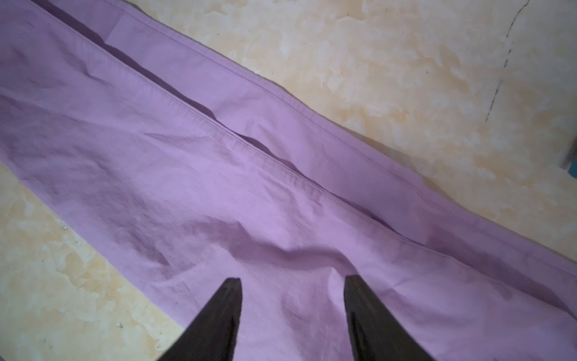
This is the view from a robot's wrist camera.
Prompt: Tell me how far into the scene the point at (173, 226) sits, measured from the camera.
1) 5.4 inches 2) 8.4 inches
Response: 2)

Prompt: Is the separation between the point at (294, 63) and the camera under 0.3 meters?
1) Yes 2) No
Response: 1)

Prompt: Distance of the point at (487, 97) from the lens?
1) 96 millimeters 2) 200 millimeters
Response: 2)

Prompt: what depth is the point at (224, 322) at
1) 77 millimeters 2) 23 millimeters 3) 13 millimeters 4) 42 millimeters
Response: 1)

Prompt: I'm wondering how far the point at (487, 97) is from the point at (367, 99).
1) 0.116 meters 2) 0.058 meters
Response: 1)

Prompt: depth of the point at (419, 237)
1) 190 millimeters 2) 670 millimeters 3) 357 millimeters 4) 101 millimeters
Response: 1)

